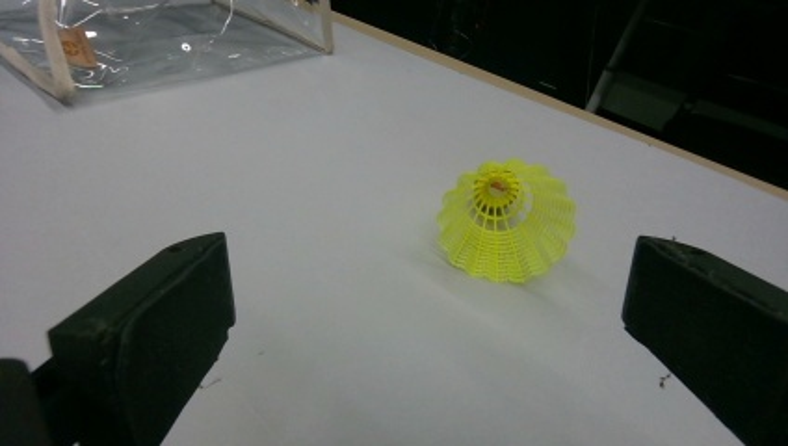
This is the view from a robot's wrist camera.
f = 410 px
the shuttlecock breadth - 64 mm
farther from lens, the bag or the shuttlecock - The bag
